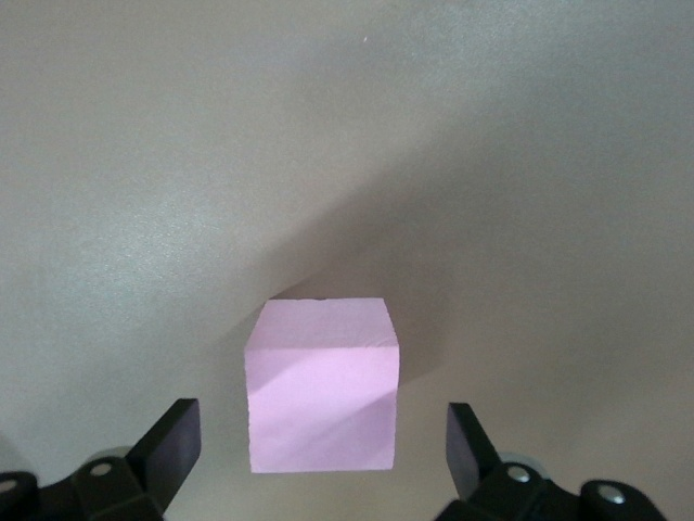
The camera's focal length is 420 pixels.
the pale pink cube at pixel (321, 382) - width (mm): 62
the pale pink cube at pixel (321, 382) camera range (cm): 17.3
